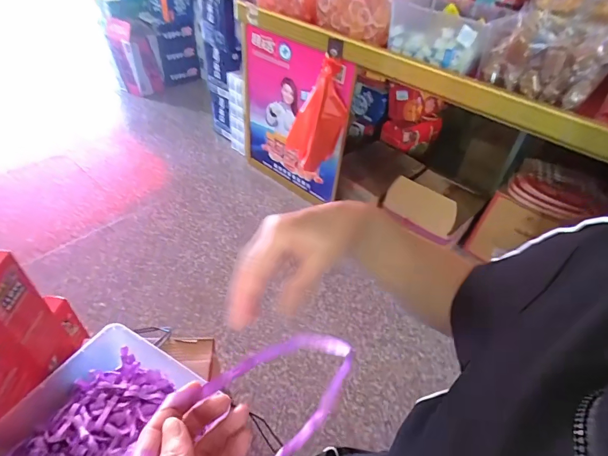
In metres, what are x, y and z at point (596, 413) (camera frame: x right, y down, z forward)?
(0.122, 0.077, 0.148)

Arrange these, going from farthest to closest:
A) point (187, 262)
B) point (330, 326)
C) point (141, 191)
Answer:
point (141, 191) → point (187, 262) → point (330, 326)

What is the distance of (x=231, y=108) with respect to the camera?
1973 millimetres

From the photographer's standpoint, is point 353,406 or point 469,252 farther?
point 469,252

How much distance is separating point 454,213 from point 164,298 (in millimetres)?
1121

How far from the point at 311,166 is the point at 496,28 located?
2.584ft

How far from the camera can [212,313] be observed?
1180mm

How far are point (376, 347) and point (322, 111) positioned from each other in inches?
34.10

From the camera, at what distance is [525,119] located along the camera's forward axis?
97.5 cm

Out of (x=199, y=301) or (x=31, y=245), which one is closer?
(x=199, y=301)

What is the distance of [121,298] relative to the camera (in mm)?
1252

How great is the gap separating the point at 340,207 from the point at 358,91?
1.96 m

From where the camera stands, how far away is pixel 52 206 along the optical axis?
159.9cm

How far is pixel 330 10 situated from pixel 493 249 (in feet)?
3.75

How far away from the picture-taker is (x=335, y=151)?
58.50 inches

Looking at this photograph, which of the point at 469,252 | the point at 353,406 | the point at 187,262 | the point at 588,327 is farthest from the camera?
the point at 469,252

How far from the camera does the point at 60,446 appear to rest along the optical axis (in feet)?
1.90

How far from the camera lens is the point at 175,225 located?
60.51 inches

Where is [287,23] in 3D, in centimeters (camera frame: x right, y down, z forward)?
(-6.3, -76.3, 132.0)

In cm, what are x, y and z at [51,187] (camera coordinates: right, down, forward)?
(-121.5, -19.7, 170.2)

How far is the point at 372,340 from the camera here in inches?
46.47

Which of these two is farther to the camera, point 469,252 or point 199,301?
point 469,252

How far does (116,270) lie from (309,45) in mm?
1101
